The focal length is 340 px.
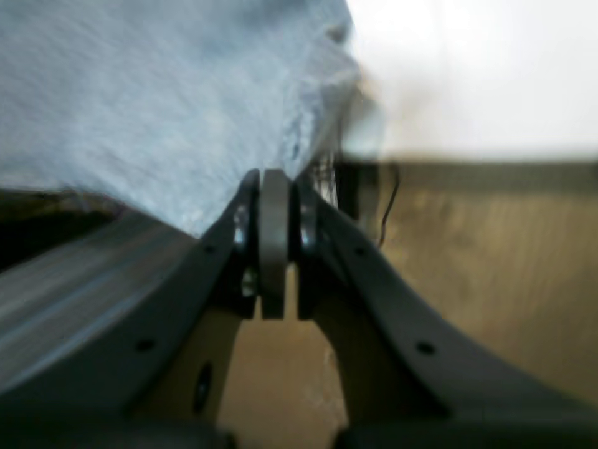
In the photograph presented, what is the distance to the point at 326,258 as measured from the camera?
0.08m

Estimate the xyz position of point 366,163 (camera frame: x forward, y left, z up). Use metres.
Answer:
(0.152, -0.030, 0.027)

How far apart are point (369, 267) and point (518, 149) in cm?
9.5

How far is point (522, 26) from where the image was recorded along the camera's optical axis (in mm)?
118

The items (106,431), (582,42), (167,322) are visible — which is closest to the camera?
(106,431)

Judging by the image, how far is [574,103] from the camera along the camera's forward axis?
0.12 m

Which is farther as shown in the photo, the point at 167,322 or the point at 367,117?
the point at 367,117

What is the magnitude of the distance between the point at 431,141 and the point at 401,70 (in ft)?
0.10

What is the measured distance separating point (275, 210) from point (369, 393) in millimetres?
47

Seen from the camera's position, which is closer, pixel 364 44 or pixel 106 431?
pixel 106 431

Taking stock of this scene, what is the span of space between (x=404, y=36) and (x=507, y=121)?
0.05m

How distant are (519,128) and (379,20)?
0.07 meters

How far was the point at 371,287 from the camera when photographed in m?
0.07

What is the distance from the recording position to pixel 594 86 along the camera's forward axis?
0.12 metres

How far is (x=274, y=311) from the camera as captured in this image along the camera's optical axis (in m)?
0.09

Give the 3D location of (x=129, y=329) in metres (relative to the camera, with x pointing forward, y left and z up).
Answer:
(0.059, 0.030, -0.019)

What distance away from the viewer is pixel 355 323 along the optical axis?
70 mm

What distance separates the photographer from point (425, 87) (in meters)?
0.13

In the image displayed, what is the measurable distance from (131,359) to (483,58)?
0.14 m

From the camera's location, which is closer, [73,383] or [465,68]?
[73,383]

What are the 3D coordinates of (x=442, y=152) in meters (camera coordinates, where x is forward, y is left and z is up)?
(0.142, -0.058, 0.029)

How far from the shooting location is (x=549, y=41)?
11.7 centimetres

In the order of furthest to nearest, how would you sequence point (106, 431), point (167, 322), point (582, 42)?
point (582, 42), point (167, 322), point (106, 431)
